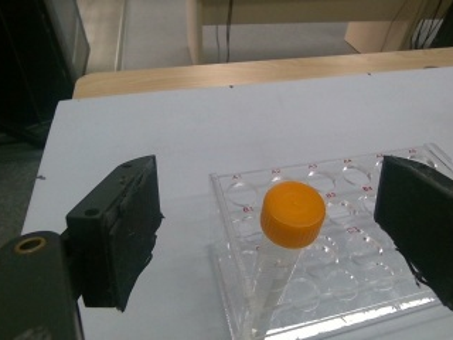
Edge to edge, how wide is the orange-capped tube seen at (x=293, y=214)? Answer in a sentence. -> It measures about 2.0 cm.
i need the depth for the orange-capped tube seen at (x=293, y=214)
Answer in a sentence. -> It's 9.8 cm away.
